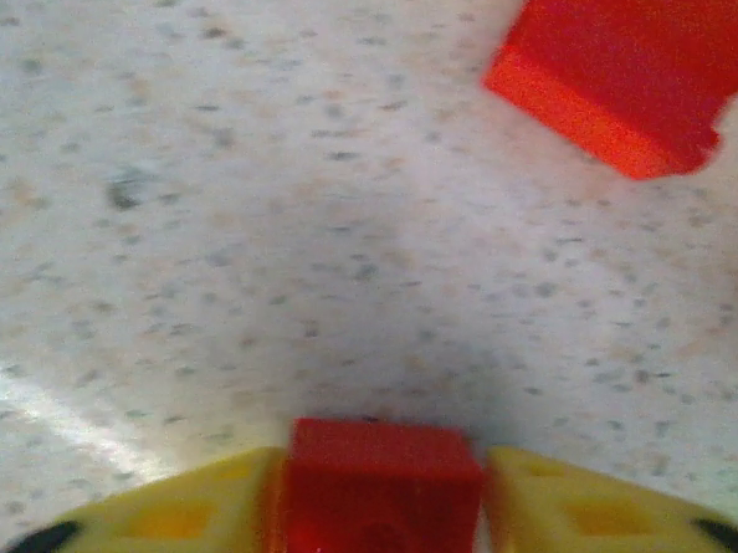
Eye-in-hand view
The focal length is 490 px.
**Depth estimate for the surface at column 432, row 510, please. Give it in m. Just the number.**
0.074

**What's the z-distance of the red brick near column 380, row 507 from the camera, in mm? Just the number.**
74

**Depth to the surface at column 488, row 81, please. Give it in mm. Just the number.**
91

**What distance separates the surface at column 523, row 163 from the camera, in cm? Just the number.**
9.6

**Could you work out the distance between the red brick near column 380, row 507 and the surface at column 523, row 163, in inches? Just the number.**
2.7

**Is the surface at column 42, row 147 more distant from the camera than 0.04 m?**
Yes.

